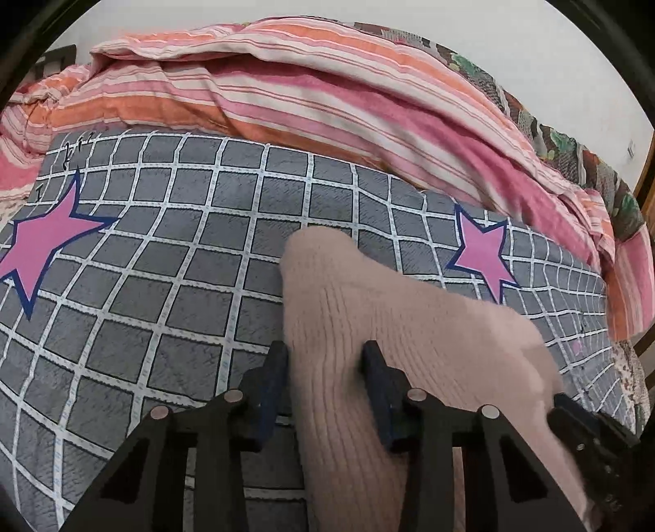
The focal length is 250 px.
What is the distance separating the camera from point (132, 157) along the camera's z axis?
170mm

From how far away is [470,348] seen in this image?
0.128m

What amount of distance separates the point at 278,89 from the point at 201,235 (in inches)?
6.54

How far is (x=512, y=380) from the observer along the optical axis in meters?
0.115

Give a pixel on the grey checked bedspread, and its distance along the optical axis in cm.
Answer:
(164,287), 13.9 cm

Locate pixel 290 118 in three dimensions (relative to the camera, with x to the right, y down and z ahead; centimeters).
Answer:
(-3.4, -16.5, 21.0)

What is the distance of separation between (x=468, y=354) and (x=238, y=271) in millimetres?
156

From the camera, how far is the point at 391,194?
0.237 meters

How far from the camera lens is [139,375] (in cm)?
9.6

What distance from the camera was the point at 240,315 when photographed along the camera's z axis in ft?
0.465

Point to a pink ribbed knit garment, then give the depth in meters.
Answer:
(409, 319), 0.129 meters

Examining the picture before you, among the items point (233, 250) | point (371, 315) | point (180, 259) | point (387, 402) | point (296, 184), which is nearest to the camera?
point (387, 402)

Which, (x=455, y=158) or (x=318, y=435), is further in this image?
(x=455, y=158)

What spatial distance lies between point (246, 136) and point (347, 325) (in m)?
0.218

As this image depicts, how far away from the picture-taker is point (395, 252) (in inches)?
8.48

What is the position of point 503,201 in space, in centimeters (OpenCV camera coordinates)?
(22.9, -10.6, 25.0)

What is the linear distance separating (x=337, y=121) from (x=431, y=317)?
0.667 feet

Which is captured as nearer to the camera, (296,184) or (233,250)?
(233,250)

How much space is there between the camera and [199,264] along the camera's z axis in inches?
6.31
